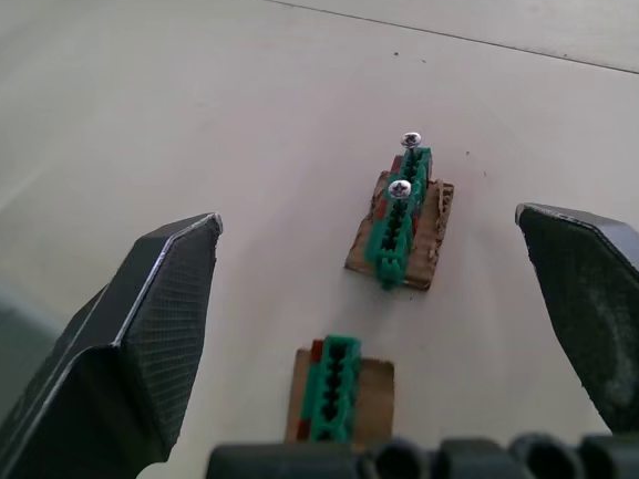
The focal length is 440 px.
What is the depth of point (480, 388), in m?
0.10
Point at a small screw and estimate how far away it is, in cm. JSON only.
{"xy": [399, 190], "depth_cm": 12.5}
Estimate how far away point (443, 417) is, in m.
0.10
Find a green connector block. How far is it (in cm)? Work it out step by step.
Position in the image: (332, 378)
Endpoints: (306, 386), (357, 392)
Span in pixels = √((357 - 306)² + (392 - 386)²) = 51 px
Real span ≈ 1.2 cm
Depth = focal length × real span / span in pixels = 440 × 1.2 / 51 = 10.4 cm
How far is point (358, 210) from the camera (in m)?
0.14
